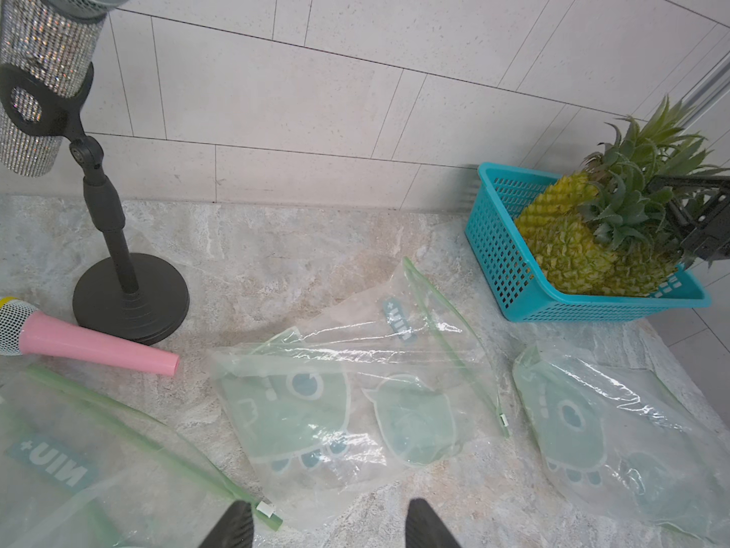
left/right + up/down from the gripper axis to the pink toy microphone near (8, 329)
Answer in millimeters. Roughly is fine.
left by 277 mm, down by 50 mm
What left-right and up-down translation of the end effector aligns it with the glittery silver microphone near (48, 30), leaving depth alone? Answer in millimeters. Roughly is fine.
left by 144 mm, up by 133 mm
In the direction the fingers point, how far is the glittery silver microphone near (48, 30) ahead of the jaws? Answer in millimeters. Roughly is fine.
153 mm
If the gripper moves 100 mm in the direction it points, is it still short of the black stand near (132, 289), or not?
yes
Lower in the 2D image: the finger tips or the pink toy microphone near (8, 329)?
the finger tips
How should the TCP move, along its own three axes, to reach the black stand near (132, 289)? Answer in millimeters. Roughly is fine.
left by 210 mm, down by 47 mm, forward by 268 mm
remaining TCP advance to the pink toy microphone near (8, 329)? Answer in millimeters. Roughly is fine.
192 mm
